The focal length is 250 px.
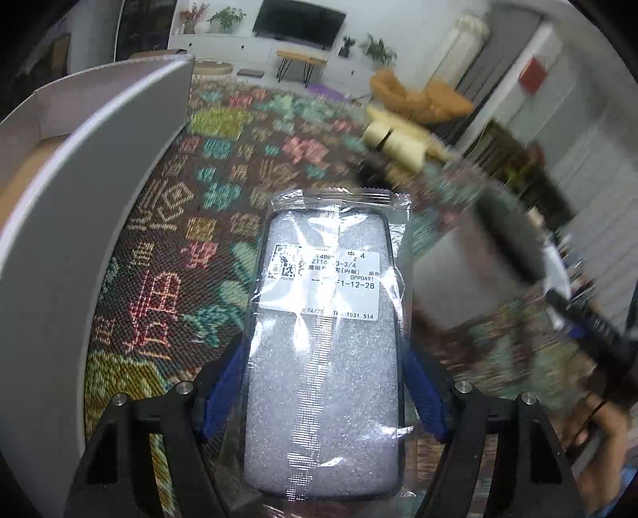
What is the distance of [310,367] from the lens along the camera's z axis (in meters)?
0.095

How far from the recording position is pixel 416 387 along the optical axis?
0.282 ft

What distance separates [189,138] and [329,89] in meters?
2.542

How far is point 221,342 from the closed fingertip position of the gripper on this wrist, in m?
0.077

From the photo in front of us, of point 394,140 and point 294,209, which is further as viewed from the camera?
point 394,140

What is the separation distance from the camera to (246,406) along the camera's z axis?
0.089m

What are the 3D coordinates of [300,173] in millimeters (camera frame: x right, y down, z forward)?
(-26, -119, 275)

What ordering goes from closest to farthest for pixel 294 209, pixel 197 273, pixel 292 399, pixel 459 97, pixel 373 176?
pixel 292 399
pixel 294 209
pixel 197 273
pixel 373 176
pixel 459 97

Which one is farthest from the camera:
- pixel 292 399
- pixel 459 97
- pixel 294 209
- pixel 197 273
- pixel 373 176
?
pixel 459 97

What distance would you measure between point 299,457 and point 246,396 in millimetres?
34

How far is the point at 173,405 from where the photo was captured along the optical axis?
0.200 feet

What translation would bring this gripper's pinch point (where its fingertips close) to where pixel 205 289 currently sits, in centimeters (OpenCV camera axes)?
(-8.9, -2.3, 4.2)

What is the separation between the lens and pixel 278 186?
0.253m

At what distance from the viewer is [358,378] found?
9.2 cm

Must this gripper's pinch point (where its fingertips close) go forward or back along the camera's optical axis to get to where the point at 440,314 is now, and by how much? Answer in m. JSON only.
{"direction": "forward", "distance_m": 0.072}

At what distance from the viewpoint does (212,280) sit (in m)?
0.178

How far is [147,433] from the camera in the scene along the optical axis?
0.053 m

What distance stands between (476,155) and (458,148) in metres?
0.251

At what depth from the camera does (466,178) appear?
18.68 inches

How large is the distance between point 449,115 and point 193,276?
2.348m

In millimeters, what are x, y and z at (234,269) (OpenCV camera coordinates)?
(-71, -3, 189)

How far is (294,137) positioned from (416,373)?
337 mm

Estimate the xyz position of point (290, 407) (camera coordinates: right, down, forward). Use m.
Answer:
(-0.013, 0.054, 0.088)

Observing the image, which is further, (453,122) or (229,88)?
(453,122)

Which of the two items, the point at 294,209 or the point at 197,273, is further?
the point at 197,273

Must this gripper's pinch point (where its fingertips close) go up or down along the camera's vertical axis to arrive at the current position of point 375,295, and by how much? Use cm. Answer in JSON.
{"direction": "up", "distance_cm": 2.5}

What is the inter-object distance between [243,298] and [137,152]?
18.2cm
